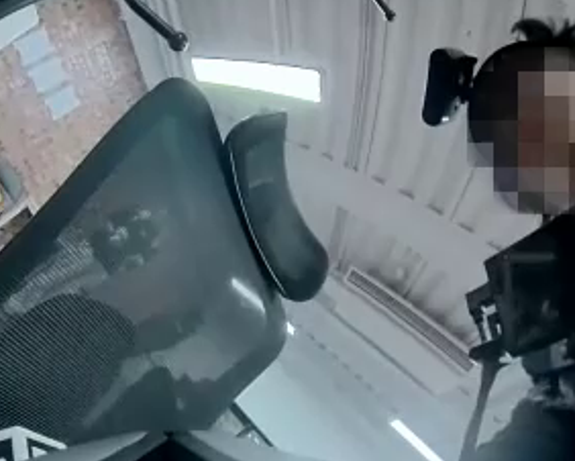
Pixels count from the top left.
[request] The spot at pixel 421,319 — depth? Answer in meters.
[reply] 2.687 meters.
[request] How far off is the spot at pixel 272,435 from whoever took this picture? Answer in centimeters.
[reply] 364.2 centimeters.
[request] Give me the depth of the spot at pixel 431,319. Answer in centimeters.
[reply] 268.3 centimeters.
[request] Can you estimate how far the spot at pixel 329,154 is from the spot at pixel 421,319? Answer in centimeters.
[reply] 156.9 centimeters.
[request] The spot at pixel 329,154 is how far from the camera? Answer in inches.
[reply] 107.4 inches.
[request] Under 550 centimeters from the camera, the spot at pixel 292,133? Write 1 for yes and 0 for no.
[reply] 1
